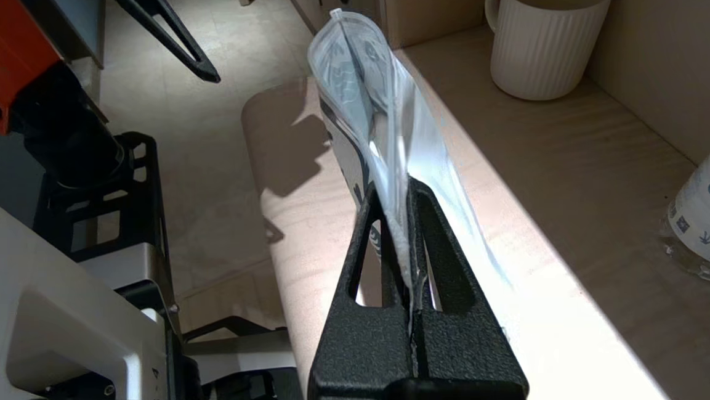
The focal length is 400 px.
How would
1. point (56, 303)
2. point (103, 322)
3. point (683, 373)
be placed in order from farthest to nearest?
point (103, 322), point (56, 303), point (683, 373)

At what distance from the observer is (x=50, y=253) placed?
28.0cm

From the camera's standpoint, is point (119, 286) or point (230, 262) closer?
point (119, 286)

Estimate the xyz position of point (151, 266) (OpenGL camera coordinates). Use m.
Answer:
(-0.233, -0.076, -0.456)

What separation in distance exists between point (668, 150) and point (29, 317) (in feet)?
1.663

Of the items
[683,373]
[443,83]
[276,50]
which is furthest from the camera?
[276,50]

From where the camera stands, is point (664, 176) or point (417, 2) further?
point (417, 2)

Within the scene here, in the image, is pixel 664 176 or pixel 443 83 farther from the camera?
pixel 443 83

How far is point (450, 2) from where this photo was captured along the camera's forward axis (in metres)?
0.458

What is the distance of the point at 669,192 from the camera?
311 millimetres

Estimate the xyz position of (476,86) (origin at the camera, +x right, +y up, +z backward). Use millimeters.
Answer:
(129, 121, -421)

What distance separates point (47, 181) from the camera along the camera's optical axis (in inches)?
21.48

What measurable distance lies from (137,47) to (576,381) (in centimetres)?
269.2

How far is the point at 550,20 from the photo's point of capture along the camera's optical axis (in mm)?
326

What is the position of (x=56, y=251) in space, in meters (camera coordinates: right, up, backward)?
(-0.215, -0.037, -0.287)

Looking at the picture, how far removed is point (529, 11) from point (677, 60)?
12.3cm

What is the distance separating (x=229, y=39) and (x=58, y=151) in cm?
190.3

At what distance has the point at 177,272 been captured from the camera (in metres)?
1.276

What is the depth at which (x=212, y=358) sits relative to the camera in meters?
0.807

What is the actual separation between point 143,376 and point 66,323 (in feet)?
0.321

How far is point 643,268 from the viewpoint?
27.6 centimetres

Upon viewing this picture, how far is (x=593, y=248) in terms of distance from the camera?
291 millimetres

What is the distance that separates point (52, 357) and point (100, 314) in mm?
50
